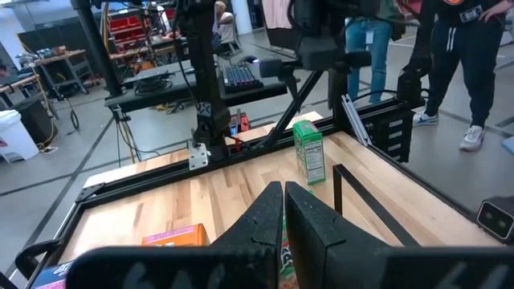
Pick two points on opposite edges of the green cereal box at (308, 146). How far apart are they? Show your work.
Physical size ~ 13.8 cm
Opposite edges: (306, 121), (312, 184)
Size in pixels = sqrt((312 - 306)**2 + (184 - 121)**2) = 63 px
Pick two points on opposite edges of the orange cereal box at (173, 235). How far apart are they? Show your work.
Physical size ~ 6.3 cm
Opposite edges: (149, 236), (205, 234)
Size in pixels = sqrt((205 - 149)**2 + (236 - 234)**2) = 56 px
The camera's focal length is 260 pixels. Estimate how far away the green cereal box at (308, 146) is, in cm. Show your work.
Depth = focal length * physical size / size in pixels = 260 * 13.8 / 63 = 57.0 cm
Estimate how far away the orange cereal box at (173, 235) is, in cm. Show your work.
Depth = focal length * physical size / size in pixels = 260 * 6.3 / 56 = 29.2 cm
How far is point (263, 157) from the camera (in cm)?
71.5
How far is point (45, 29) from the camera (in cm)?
471.6
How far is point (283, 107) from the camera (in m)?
3.145
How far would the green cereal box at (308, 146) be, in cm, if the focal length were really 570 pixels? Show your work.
Depth = focal length * physical size / size in pixels = 570 * 13.8 / 63 = 124.9 cm
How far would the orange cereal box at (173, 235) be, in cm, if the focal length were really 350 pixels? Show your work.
Depth = focal length * physical size / size in pixels = 350 * 6.3 / 56 = 39.4 cm
